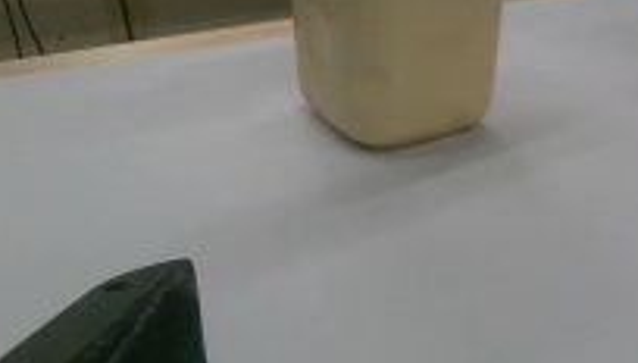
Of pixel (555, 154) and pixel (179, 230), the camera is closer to pixel (179, 230).
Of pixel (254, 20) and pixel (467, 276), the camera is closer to pixel (467, 276).
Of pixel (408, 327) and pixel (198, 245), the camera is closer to pixel (408, 327).
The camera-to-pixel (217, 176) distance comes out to 12.3 inches.
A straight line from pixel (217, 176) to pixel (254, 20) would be 56.0 inches long.
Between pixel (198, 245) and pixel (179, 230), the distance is 0.5 inches.
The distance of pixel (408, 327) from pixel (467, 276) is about 1.4 inches.
